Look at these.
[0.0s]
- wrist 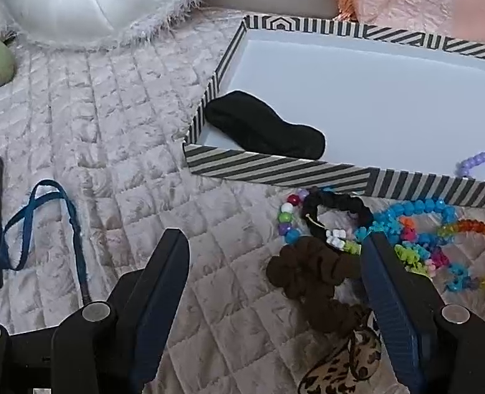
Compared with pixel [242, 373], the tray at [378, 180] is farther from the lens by 2.3 inches.
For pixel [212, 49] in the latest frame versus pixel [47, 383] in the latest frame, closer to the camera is pixel [47, 383] in the latest frame.
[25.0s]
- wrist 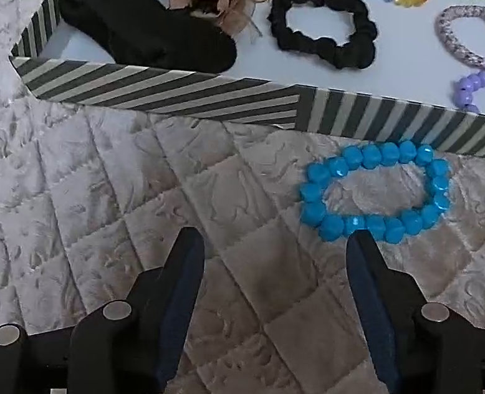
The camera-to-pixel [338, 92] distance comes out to 5.6 inches.
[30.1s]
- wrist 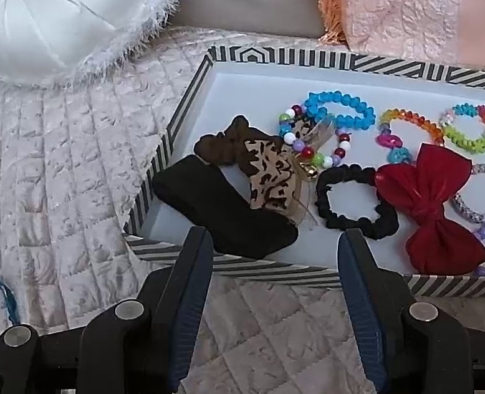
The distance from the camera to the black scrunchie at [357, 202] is 11.2 inches.
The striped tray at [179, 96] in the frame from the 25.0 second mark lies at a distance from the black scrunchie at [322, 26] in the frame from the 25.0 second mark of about 3.9 inches.
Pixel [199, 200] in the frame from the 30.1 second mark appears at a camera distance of 9.9 inches.
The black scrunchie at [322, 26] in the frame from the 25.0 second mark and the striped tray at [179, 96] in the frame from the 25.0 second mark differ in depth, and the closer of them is the striped tray.
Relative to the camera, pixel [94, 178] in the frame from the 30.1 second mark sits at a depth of 12.8 inches.
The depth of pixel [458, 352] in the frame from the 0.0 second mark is 2.5 inches.
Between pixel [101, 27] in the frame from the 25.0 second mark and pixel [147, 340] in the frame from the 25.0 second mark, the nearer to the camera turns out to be pixel [147, 340] in the frame from the 25.0 second mark.
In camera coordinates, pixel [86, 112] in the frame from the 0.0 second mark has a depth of 15.1 inches.
